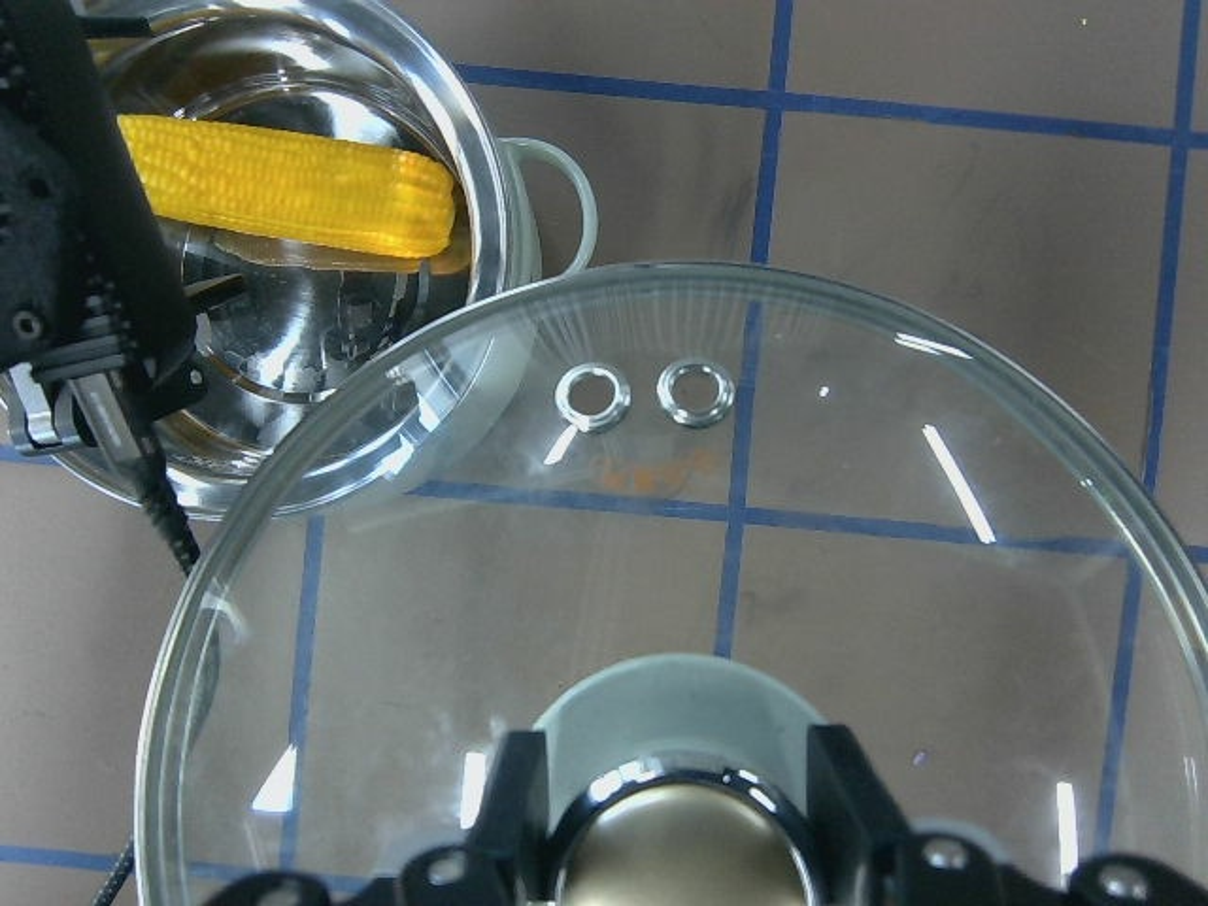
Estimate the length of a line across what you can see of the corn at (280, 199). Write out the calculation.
True size ~ 4.9 cm
Opposite edges: (275, 236), (292, 132)
Size in pixels = sqrt((292 - 275)**2 + (236 - 132)**2) = 105 px
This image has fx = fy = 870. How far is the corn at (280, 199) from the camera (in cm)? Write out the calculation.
Distance = focal length * true size / size in pixels = 870 * 4.9 / 105 = 40.6 cm
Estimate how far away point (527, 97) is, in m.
0.496
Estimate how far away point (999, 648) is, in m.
0.508
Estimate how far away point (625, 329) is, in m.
0.219
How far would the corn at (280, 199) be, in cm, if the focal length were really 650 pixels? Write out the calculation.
Distance = focal length * true size / size in pixels = 650 * 4.9 / 105 = 30.3 cm
